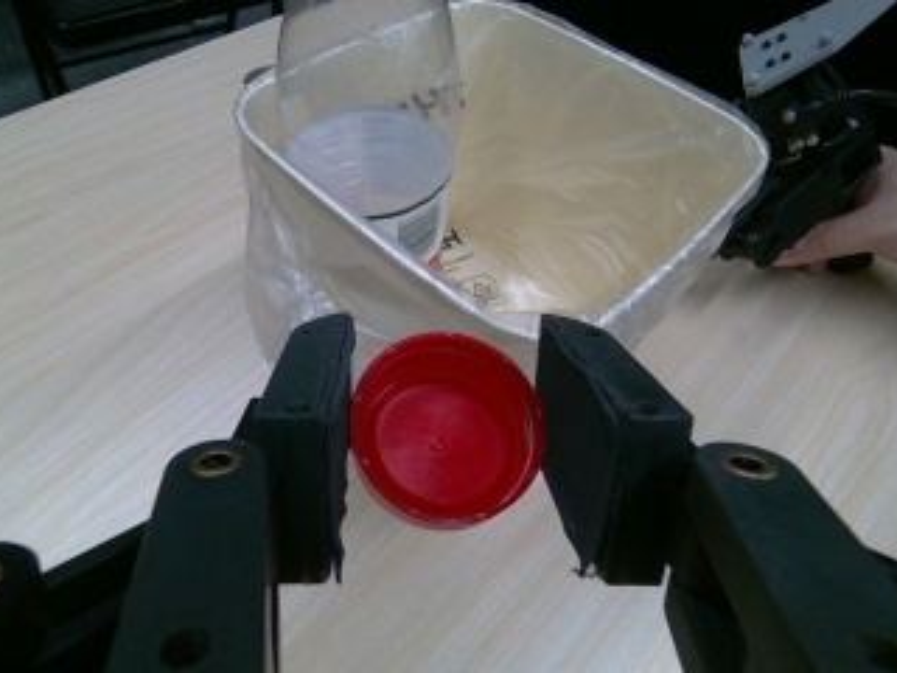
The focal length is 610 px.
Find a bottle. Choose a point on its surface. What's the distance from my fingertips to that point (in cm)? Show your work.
Where the fingertips would meet: at (447, 377), depth ≈ 11.4 cm
Bottle: at (368, 77), depth ≈ 17.9 cm
Ahead = object depth - fingertip depth = 17.9 - 11.4 = 6.5 cm
Right of the fingertips ≈ -1.7 cm
Down from the fingertips ≈ -8.4 cm
Distance = sqrt(ahead^2 + right^2 + down^2) = sqrt(6.5^2 + (-1.7)^2 + (-8.4)^2) = 10.8 cm
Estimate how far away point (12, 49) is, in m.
1.600
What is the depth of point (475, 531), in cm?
27.8
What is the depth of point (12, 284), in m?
0.346
